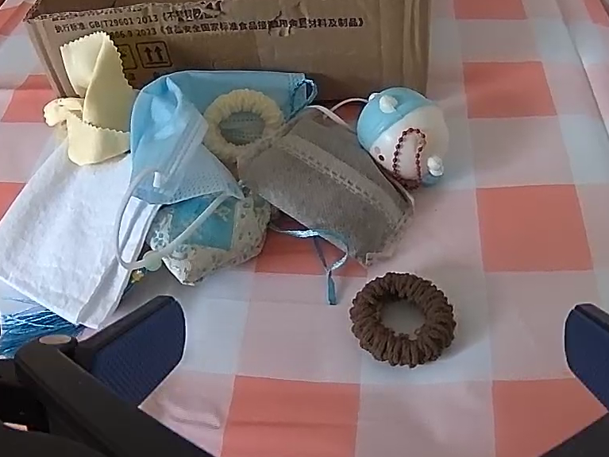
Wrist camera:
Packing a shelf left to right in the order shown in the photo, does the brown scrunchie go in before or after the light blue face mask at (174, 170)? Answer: after
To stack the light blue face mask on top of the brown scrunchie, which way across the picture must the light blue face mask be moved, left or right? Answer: right
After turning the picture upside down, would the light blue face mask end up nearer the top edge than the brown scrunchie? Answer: no
